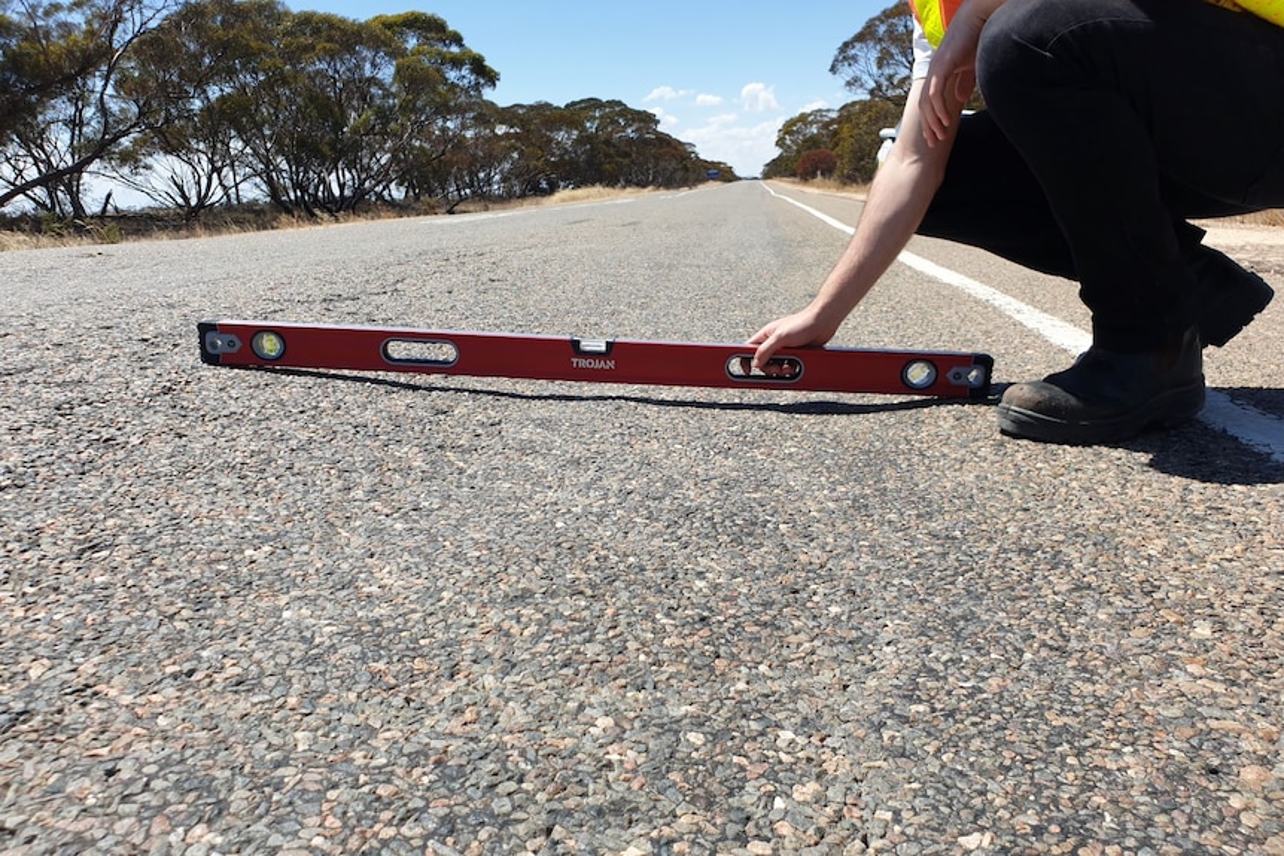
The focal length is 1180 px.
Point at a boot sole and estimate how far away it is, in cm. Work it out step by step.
Pixel: (1104, 429)
Opposite edges: (1003, 432), (1202, 405)
Size in pixels = sqrt((1202 - 1003)**2 + (432 - 405)**2) = 201 px
Real size ~ 26.9 cm
Depth = focal length * real size / size in pixels = 1180 * 26.9 / 201 = 157.9 cm
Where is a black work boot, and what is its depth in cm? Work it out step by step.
Pixel: (1108, 395)
Opposite edges: (998, 422), (1202, 372)
Size in pixels = sqrt((1202 - 998)**2 + (422 - 372)**2) = 210 px
Real size ~ 27.9 cm
Depth = focal length * real size / size in pixels = 1180 * 27.9 / 210 = 156.8 cm
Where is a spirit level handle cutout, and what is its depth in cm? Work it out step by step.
Pixel: (422, 352)
Opposite edges: (383, 350), (458, 353)
Size in pixels = sqrt((458 - 383)**2 + (353 - 350)**2) = 75 px
Real size ~ 12.0 cm
Depth = focal length * real size / size in pixels = 1180 * 12.0 / 75 = 188.8 cm
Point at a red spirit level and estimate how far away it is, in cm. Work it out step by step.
Pixel: (592, 358)
Opposite edges: (204, 340), (985, 375)
Size in pixels = sqrt((985 - 204)**2 + (375 - 340)**2) = 782 px
Real size ~ 121.3 cm
Depth = focal length * real size / size in pixels = 1180 * 121.3 / 782 = 183.0 cm
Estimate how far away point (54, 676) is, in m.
1.046
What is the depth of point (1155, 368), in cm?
155.8
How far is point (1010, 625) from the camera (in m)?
1.143
